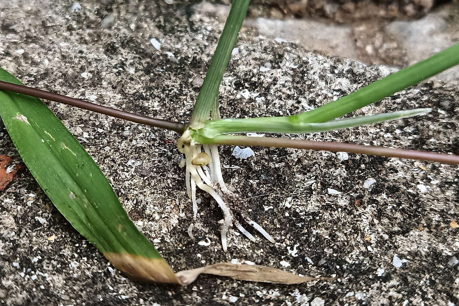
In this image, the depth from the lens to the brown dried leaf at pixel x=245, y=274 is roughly 10.6 centimetres.
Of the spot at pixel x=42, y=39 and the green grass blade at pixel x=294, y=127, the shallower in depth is the green grass blade at pixel x=294, y=127.
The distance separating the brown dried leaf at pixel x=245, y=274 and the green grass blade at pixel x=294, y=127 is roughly 2.3 centimetres.
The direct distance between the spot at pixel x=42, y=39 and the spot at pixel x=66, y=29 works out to 0.5 centimetres.
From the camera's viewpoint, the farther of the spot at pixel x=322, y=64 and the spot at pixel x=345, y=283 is the spot at pixel x=322, y=64.
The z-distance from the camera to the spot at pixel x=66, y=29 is 13.8 centimetres.
